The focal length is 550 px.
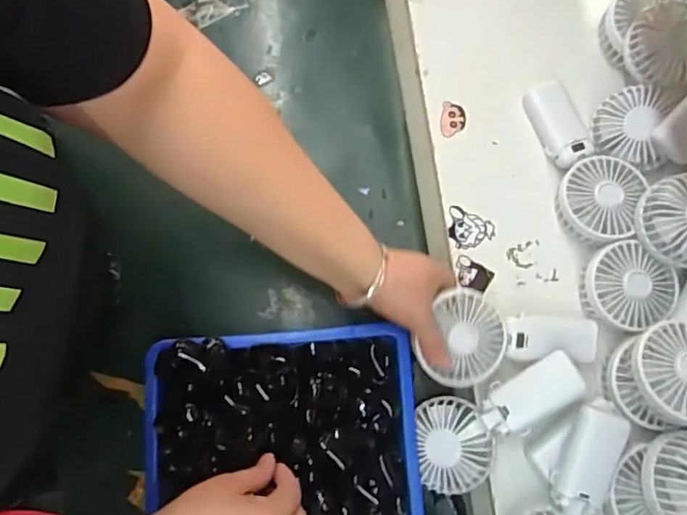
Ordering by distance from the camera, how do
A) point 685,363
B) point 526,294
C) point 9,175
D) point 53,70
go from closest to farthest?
point 9,175 < point 53,70 < point 685,363 < point 526,294

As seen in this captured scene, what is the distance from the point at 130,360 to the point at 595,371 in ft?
1.557

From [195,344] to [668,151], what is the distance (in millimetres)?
489

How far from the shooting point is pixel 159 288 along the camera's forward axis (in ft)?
1.977

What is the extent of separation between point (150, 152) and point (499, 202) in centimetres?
36.9

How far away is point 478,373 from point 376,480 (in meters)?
0.136

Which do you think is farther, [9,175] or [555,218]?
[555,218]

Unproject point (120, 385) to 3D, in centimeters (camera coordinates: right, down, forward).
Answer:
(-22.8, 13.1, 57.6)

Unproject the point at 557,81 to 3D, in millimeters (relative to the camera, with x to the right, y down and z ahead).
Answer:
(231, -190, 590)

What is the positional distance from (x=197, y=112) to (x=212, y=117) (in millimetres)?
11

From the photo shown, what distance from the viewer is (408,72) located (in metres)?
0.629

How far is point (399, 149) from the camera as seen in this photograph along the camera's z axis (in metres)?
0.625

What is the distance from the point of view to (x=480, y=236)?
0.582m

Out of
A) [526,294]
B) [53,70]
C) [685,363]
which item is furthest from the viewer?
[526,294]

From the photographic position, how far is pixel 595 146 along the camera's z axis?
572mm

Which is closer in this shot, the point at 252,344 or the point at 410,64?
the point at 252,344

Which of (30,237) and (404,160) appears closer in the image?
(30,237)

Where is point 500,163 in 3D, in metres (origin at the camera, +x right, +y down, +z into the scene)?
(0.171, -0.102, 0.599)

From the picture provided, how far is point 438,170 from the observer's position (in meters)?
0.598

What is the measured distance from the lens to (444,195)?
59.2 cm

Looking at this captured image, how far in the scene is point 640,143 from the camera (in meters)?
0.563

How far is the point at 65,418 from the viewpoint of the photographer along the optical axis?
55.3 cm

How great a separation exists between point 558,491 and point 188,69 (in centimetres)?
46.1
